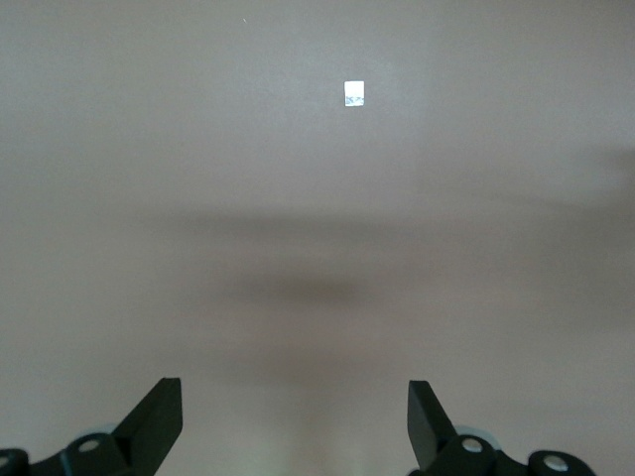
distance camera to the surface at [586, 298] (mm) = 560
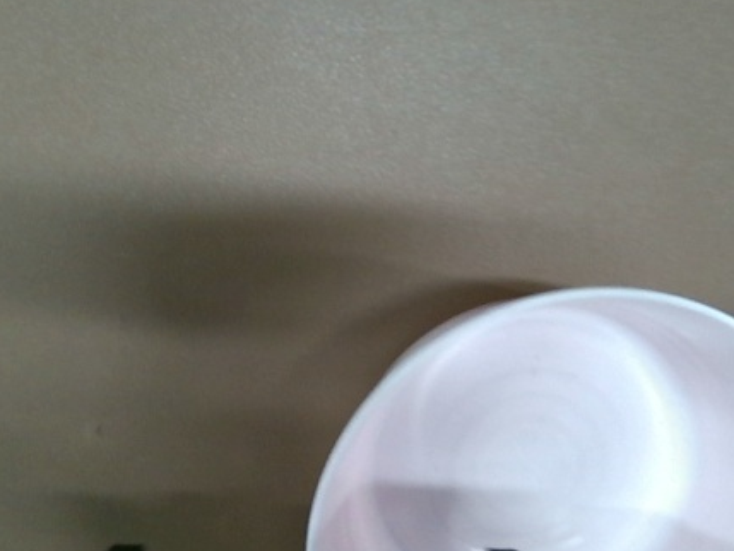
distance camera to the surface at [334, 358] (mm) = 179
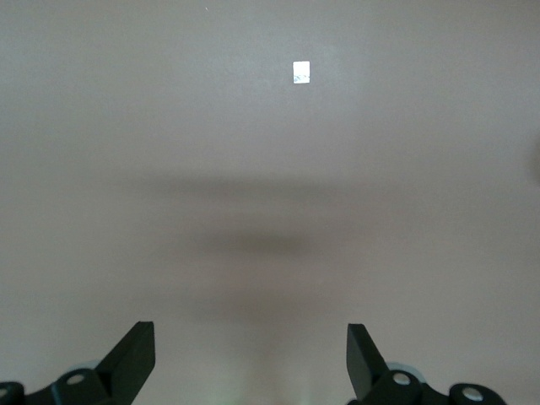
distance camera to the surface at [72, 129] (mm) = 499
